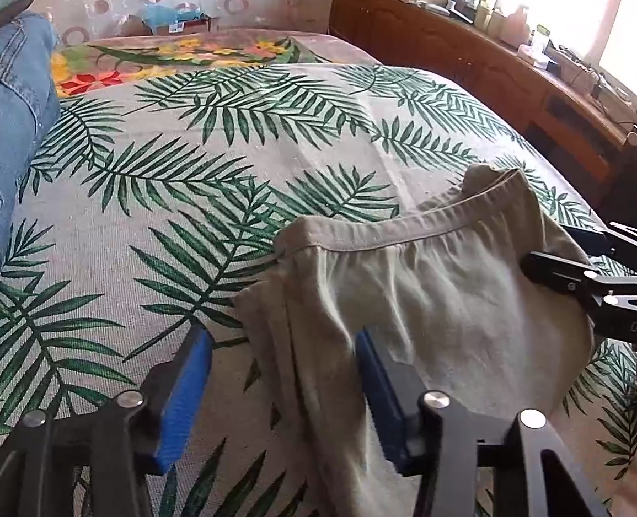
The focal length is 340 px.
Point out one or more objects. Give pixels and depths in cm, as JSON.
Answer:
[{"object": "bedspread", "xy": [235, 146], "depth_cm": 21.3}]

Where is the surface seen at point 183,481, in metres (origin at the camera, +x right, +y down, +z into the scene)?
(-0.045, 0.079, 0.094)

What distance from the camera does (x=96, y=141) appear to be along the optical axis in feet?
0.648

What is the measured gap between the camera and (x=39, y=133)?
0.169 m

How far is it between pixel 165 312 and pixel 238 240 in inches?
2.04

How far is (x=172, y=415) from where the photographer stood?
71 millimetres

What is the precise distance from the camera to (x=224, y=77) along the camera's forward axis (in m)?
0.281

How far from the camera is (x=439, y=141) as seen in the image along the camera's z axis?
27.3 cm

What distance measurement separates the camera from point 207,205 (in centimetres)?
17.6

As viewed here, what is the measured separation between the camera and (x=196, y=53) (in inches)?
36.78

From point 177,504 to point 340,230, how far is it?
0.130 m

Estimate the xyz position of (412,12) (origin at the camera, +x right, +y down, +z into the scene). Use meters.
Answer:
(0.502, -1.200, 1.326)

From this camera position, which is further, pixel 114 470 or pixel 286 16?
pixel 286 16

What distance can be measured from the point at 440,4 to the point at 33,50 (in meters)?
1.892

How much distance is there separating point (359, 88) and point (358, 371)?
0.943 feet

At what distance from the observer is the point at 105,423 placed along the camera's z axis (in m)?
0.059

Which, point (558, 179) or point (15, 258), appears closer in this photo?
point (15, 258)

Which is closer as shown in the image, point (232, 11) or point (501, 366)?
point (501, 366)
